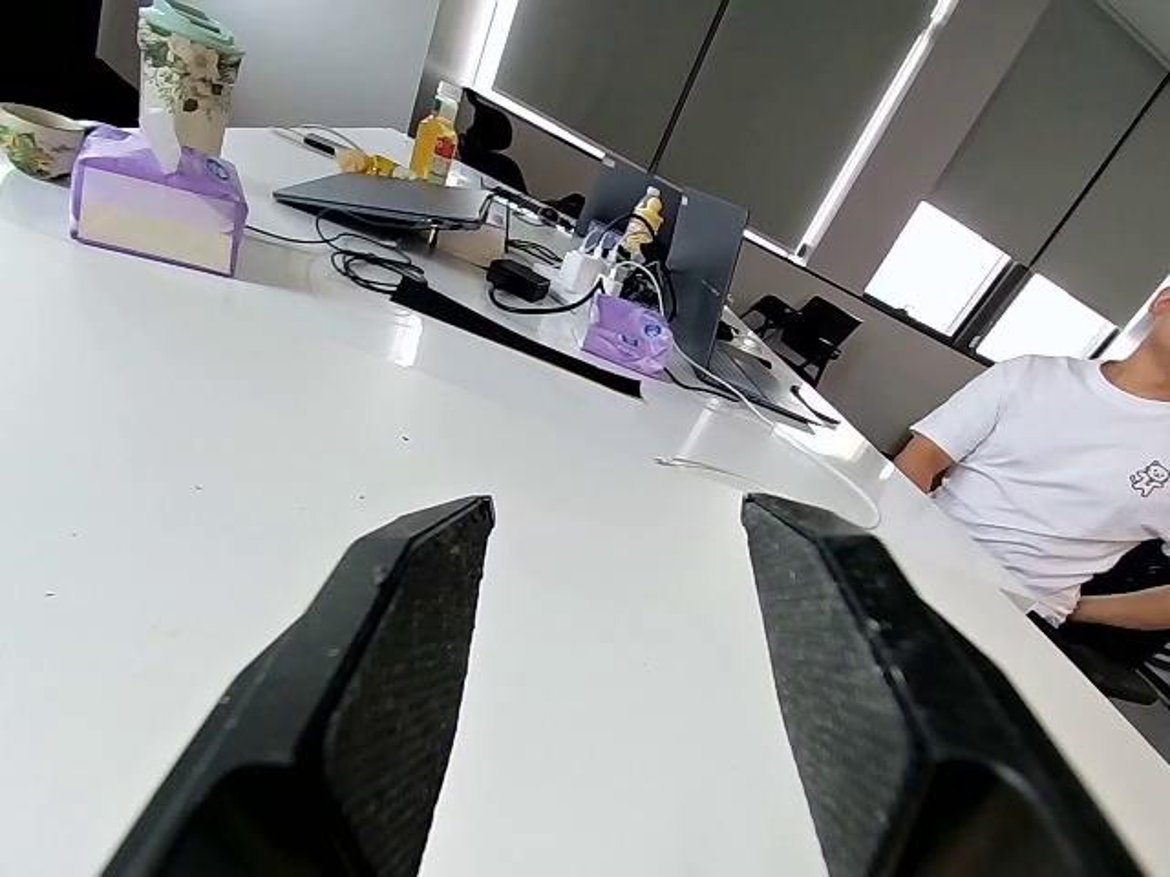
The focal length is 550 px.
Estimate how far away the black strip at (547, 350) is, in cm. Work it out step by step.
Physical span ~ 28.2 cm
Edge pixels: (398, 289), (638, 388)
Span in the image = sqrt((638 - 398)**2 + (388 - 289)**2) = 260 px
Distance = focal length * physical span / span in the image = 550 * 28.2 / 260 = 59.7 cm
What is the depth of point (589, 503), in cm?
40.0
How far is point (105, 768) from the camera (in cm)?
15.7
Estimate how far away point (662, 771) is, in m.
0.240
